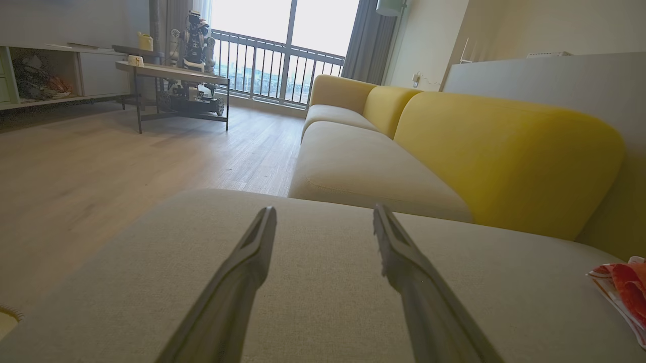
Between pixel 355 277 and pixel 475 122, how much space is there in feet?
2.865

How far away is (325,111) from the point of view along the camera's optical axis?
2.168 m

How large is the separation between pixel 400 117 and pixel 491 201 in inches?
42.53

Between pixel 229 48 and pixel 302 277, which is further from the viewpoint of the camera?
pixel 229 48

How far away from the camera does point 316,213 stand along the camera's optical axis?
1.526 feet

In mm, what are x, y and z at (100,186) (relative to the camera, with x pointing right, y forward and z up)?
(-1022, 1094, 25)

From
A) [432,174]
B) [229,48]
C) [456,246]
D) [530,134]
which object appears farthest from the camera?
[229,48]

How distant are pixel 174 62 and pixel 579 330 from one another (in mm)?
3238

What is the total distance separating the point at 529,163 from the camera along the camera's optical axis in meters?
0.681

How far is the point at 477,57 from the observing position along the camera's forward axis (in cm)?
169.9

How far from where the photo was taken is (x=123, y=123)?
1925mm

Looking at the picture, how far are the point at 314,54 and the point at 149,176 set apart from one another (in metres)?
3.183

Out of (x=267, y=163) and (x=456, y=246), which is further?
(x=267, y=163)

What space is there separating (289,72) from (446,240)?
3897 mm

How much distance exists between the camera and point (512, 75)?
1.163 m

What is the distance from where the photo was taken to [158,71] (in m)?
1.705

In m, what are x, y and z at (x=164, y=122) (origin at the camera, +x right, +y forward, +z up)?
(-1.412, 2.154, 0.618)

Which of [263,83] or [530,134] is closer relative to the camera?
[530,134]

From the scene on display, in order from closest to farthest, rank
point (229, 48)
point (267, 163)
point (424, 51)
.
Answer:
point (267, 163) < point (424, 51) < point (229, 48)

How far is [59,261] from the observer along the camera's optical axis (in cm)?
70.7

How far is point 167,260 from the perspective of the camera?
11.82 inches

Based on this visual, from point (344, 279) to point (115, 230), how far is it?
0.969 meters

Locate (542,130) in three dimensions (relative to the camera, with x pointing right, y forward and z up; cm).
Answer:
(60.6, 66.0, 17.2)
